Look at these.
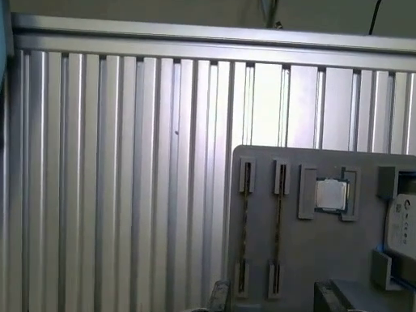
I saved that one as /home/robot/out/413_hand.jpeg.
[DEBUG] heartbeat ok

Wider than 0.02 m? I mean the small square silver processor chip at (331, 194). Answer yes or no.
yes
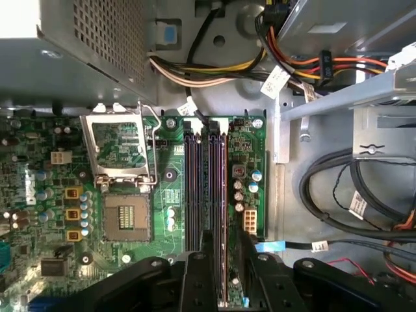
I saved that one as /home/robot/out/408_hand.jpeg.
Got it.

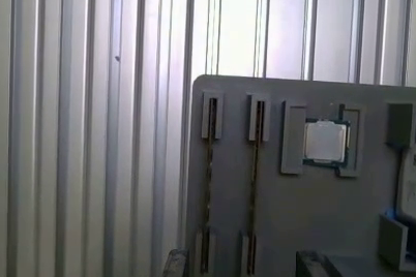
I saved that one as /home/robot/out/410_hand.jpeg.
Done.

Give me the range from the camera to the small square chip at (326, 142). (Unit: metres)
about 0.324 m
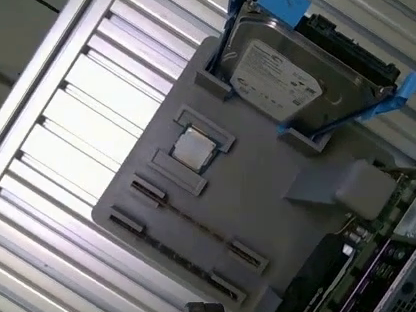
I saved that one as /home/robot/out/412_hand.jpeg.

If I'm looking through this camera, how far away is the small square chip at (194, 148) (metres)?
about 0.361 m
